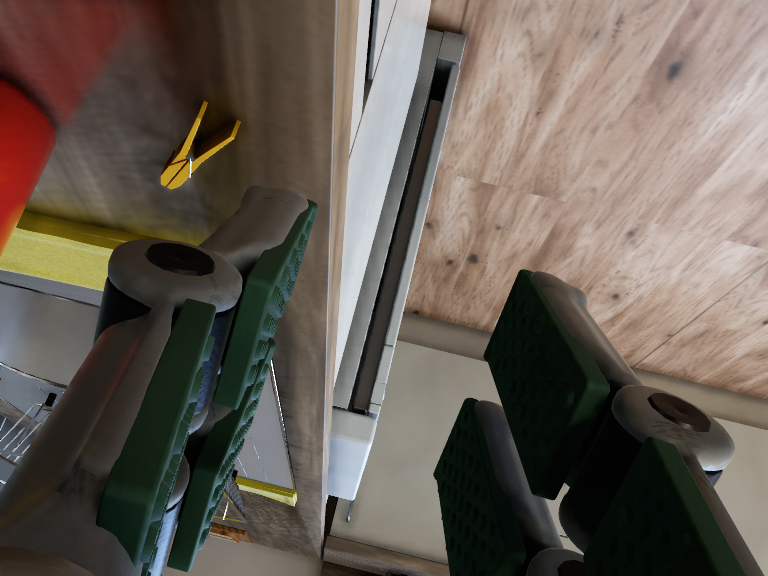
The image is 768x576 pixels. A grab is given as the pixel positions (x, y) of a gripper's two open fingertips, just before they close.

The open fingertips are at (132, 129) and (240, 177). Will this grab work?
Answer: Yes

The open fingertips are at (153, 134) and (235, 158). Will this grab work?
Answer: Yes

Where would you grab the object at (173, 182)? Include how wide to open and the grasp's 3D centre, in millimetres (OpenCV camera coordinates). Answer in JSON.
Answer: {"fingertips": [[160, 129], [229, 164]], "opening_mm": 36, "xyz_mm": [-91, -68, 343]}

